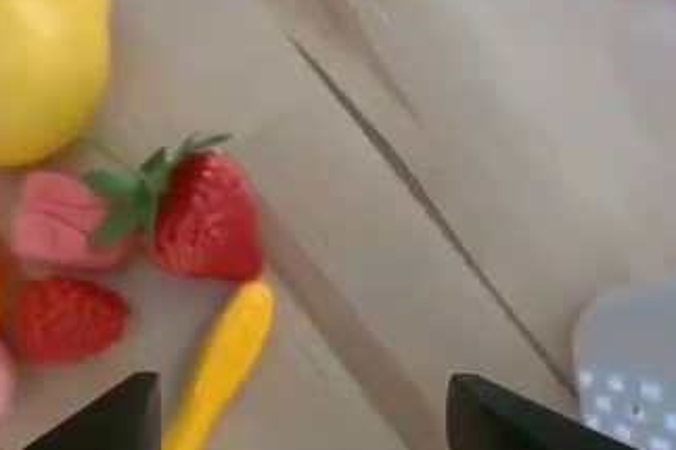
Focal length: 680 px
How far the fingers are from the lemon at pixel <13, 63> in centimeters?
10.8 cm.

